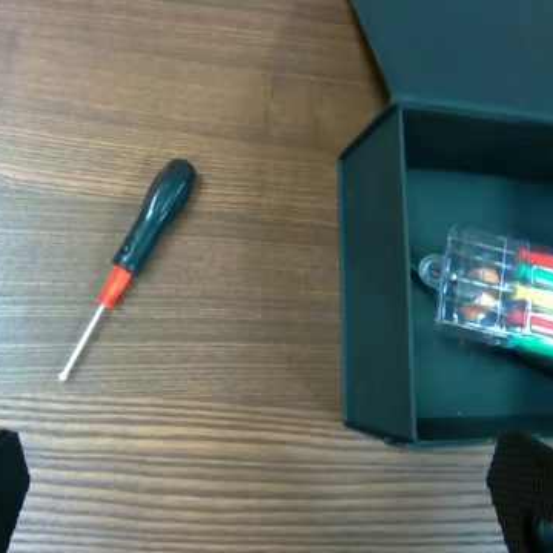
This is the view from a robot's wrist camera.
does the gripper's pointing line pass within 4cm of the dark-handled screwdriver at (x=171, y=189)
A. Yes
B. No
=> B.
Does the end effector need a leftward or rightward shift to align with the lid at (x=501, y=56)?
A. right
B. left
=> A.
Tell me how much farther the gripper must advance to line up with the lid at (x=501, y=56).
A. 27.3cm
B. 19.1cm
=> A.
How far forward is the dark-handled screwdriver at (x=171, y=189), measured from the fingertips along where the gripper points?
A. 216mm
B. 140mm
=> A.
